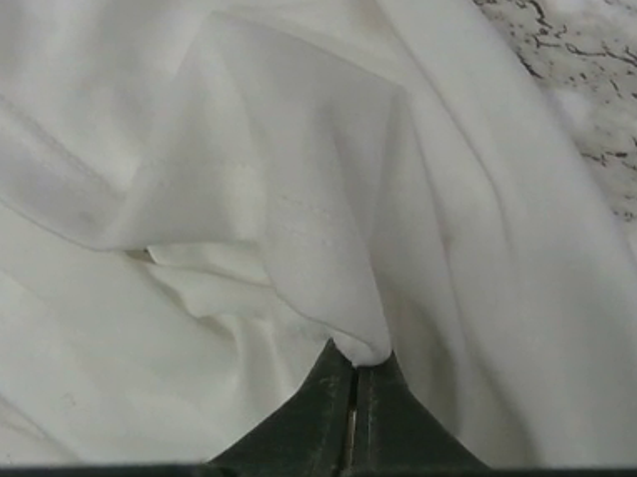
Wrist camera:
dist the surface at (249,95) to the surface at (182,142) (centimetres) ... 1.8
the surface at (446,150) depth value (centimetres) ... 14.8
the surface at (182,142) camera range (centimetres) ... 15.1
